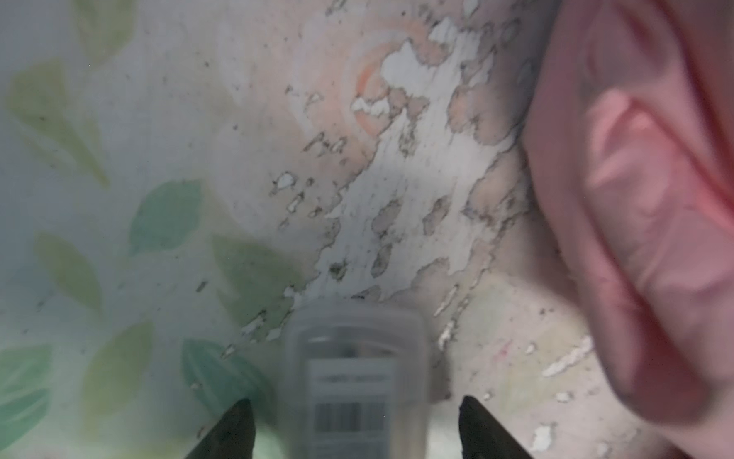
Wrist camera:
Query: How far away from the viewer does the spot at pixel x=478, y=405 sit?
Result: 8.9 centimeters
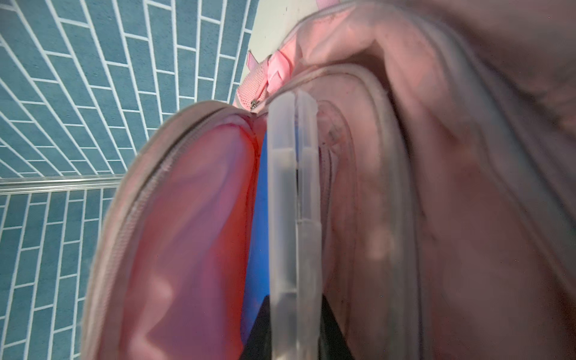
Query: How far away from the viewer does the spot at pixel x=85, y=32 sit?
Result: 34.7 centimeters
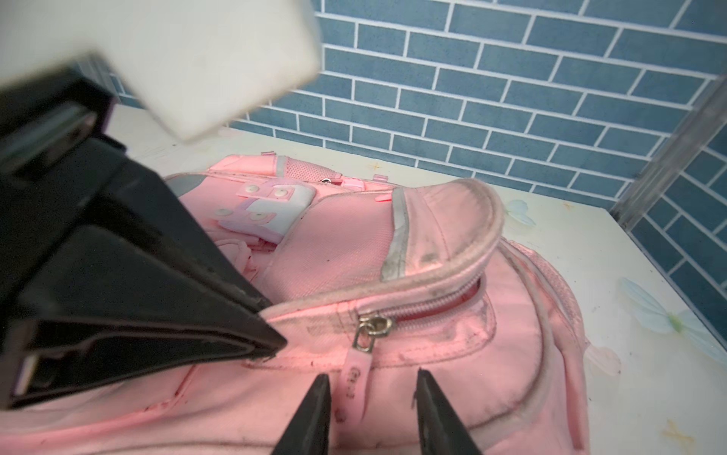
Query: How far away from the viewer does the spot at pixel x=381, y=103 sit?
Result: 50.9 centimeters
